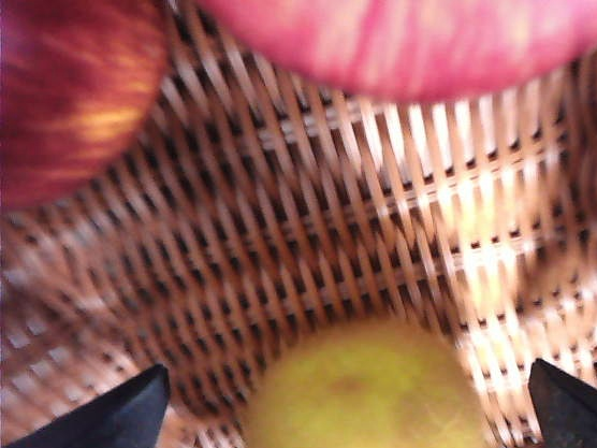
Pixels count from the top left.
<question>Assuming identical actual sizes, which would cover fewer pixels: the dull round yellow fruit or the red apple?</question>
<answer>the dull round yellow fruit</answer>
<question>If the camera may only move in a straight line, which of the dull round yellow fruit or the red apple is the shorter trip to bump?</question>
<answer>the red apple</answer>
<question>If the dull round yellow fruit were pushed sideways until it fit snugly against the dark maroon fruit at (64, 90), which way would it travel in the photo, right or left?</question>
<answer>left</answer>
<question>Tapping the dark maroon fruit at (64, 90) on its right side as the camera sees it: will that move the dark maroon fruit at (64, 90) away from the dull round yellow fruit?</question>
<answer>yes</answer>
